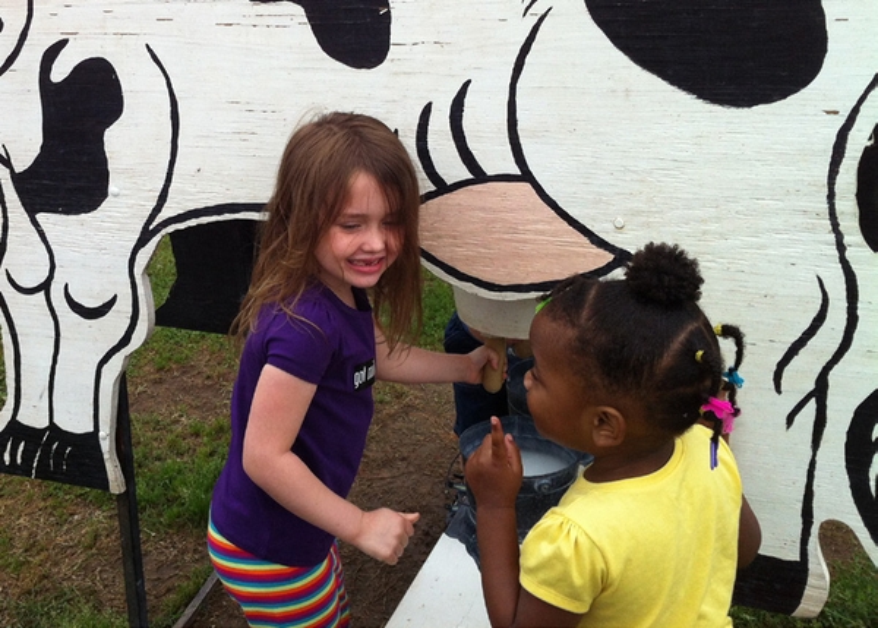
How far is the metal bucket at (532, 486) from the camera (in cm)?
167.5
